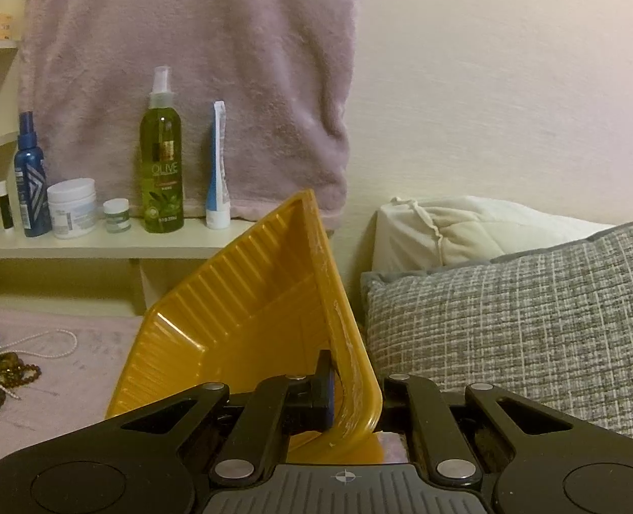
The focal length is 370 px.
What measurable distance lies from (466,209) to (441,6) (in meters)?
0.27

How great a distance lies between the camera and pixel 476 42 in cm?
40.7

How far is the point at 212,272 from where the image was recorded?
32.5 centimetres

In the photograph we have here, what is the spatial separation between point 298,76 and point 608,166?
53.1 centimetres

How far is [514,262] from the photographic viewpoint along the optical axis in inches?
12.15

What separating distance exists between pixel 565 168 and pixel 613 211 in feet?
0.52

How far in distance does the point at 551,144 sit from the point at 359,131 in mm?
300

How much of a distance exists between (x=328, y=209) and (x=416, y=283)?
14.5 centimetres

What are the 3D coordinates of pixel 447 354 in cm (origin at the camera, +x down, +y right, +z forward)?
(7.9, 10.4, 28.2)

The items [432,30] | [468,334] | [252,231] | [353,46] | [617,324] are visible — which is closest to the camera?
[617,324]

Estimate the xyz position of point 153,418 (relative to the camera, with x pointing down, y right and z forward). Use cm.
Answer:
(3.5, -3.7, 7.2)

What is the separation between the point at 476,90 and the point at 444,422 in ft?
1.59

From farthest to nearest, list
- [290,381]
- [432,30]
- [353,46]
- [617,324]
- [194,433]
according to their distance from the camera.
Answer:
[432,30] → [353,46] → [617,324] → [290,381] → [194,433]

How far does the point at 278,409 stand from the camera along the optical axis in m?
0.08

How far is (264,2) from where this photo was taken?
33.6 cm

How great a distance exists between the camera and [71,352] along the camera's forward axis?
1.094 ft

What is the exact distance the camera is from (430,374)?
0.936 ft

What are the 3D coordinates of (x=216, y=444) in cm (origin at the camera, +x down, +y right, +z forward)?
(4.2, -2.3, 7.5)

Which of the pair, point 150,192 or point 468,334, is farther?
point 150,192

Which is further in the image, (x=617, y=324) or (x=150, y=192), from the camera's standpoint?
(x=150, y=192)

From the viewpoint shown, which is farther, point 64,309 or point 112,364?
point 64,309

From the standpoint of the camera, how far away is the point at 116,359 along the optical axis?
1.096 ft

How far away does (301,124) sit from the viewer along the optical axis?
0.40 m
